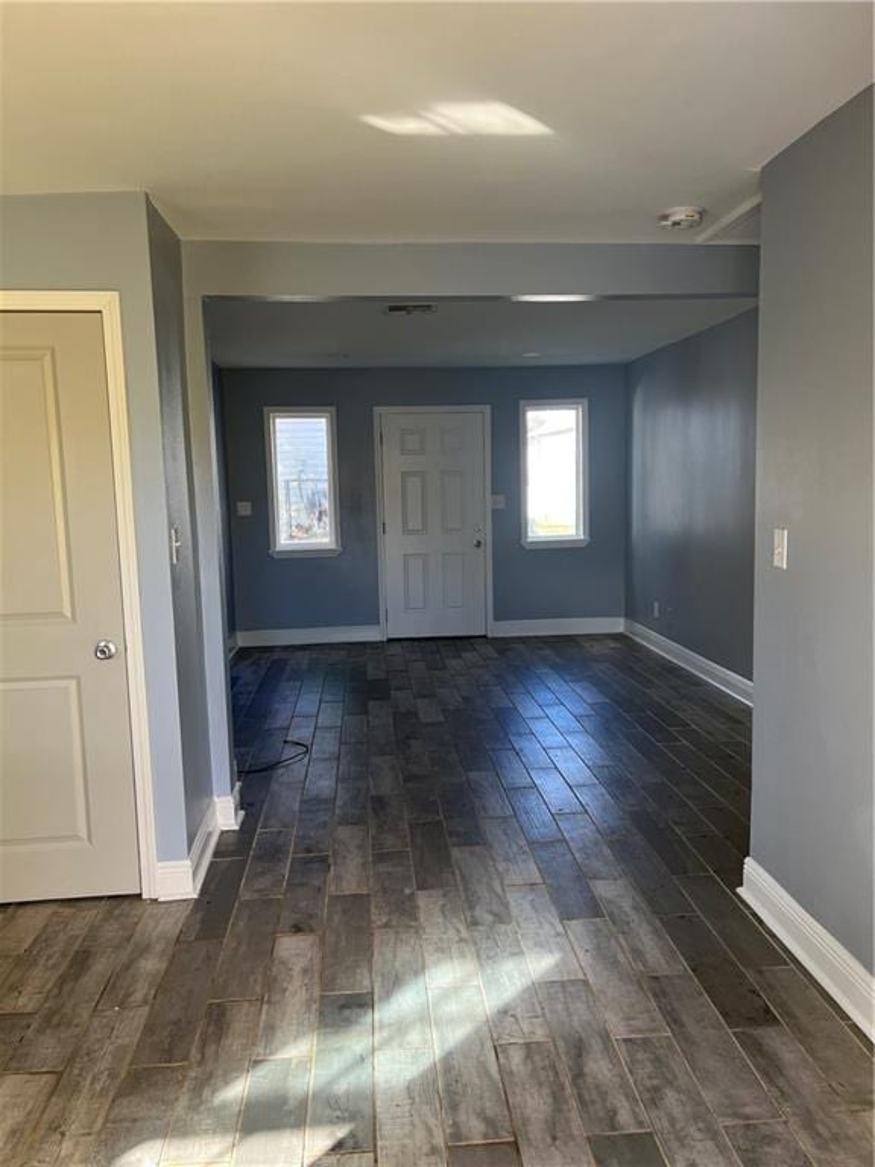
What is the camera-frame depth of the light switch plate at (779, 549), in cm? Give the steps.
Edges: (780, 528), (780, 569)
Actual size across the view ≈ 12.8 cm
Size in the image = 569 - 528 = 41 px
Focal length ≈ 770 px
Depth = focal length · actual size / size in the image = 770 · 12.8 / 41 = 240.4 cm
